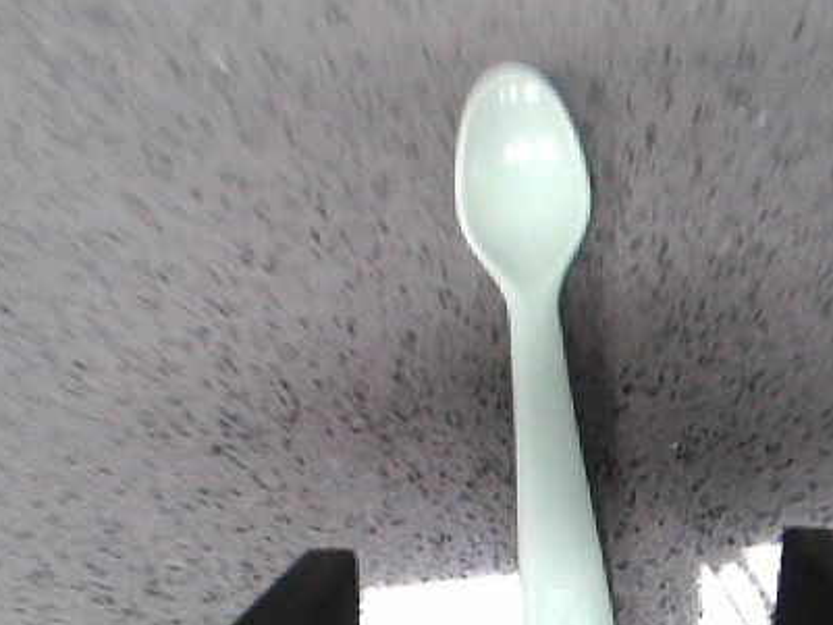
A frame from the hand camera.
What's the left-right and up-down distance between where the gripper is pointing and the small mint-green plastic spoon in cm? Answer: left 0.7, up 1.7
What is the projected distance from the fingertips to the small mint-green plastic spoon along the approach direction in cm? Digits only. Answer: 14.9
